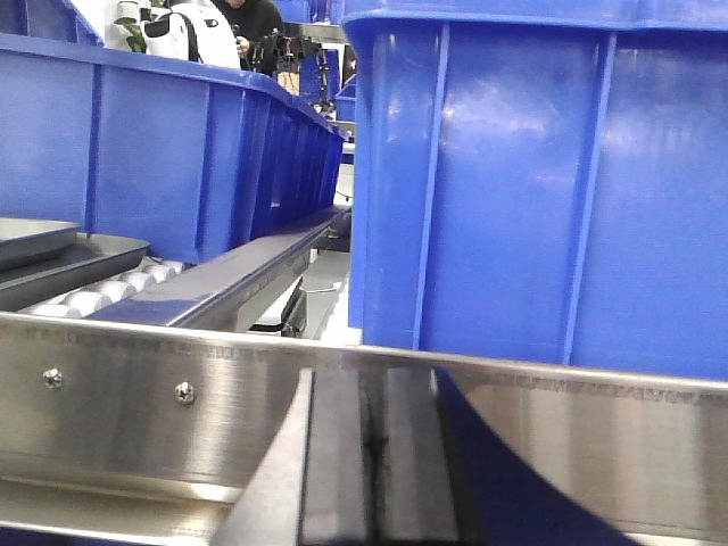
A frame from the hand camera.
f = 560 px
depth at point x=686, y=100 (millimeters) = 223
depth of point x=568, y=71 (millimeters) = 223
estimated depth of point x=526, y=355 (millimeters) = 254
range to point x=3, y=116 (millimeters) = 499
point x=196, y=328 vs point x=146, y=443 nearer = point x=146, y=443
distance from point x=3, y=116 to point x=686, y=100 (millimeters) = 525
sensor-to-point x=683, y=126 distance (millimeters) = 229
